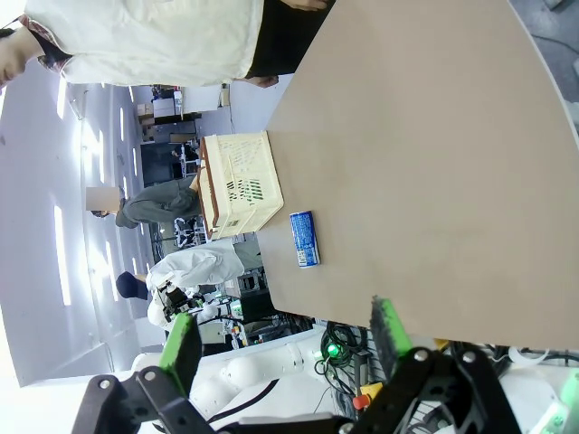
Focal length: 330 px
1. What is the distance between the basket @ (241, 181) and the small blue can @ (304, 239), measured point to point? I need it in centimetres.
28.0
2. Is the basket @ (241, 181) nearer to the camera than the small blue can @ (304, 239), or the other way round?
small blue can
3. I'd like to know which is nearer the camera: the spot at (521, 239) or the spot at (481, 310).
spot at (521, 239)
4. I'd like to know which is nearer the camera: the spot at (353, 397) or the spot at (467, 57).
spot at (467, 57)
